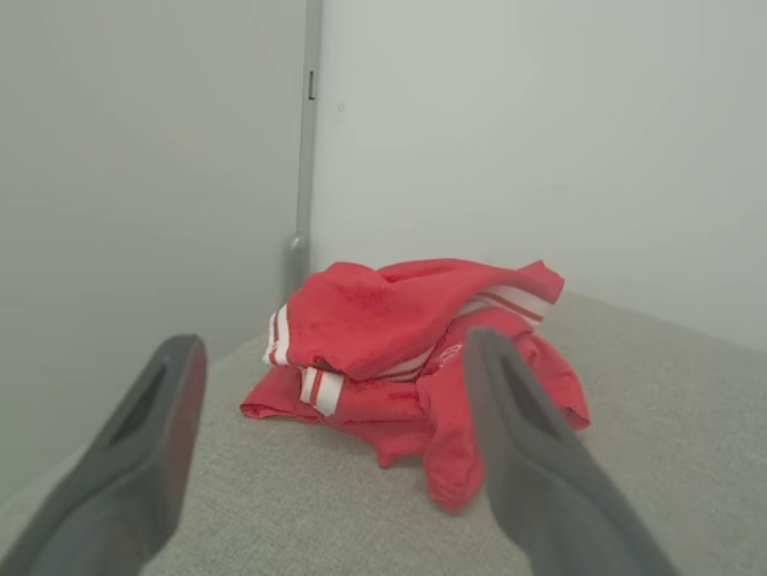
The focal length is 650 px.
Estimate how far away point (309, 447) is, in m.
0.35
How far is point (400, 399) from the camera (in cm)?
32.0
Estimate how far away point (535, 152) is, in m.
0.73
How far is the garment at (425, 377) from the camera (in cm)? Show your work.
True size ≈ 12.1 cm
Edge pixels: (384, 466), (479, 263)
Apparent size = √((479 − 384)² + (466 − 263)²) = 224 px
Distance from the camera = focal length × true size ÷ apparent size = 650 × 12.1 ÷ 224 = 35.1 cm
